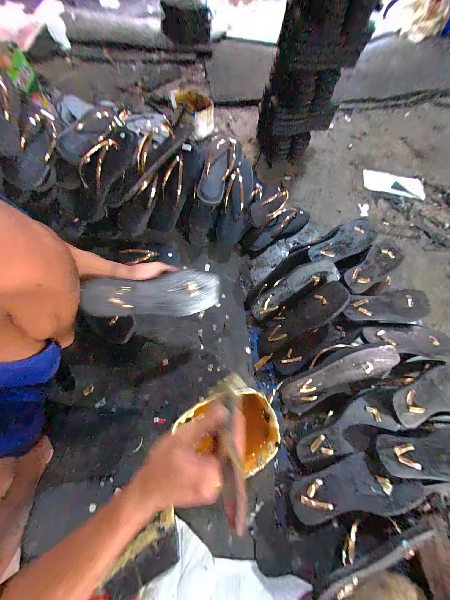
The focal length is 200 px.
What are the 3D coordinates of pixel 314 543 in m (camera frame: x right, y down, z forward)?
(0.163, 0.446, 0.361)

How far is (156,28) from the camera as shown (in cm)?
122.4

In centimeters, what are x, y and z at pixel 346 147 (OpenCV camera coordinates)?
(53.8, -67.5, 87.2)

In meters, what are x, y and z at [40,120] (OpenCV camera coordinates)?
(-0.434, -0.423, 0.463)

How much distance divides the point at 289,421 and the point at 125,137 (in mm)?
841

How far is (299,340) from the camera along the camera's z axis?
1.626 ft

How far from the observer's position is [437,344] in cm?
45.7

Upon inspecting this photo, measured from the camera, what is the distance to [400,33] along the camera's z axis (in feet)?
3.752

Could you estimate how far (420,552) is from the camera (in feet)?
1.201

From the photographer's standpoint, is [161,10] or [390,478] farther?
[161,10]

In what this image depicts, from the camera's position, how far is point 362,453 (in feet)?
1.316

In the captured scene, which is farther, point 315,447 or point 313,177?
point 313,177

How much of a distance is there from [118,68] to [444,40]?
1.770 m

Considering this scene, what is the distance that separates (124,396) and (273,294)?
0.434 metres

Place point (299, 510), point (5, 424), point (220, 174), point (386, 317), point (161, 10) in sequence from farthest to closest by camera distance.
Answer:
point (161, 10), point (220, 174), point (386, 317), point (299, 510), point (5, 424)

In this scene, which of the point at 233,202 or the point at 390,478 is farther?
the point at 233,202

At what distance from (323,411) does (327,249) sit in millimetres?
404

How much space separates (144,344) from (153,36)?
6.425 ft

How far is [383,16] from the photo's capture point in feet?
3.621

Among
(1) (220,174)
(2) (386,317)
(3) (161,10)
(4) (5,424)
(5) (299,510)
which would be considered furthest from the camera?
(3) (161,10)

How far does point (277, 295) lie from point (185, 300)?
253 mm

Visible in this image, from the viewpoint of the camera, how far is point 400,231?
27.11 inches

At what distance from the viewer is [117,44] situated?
1043 mm
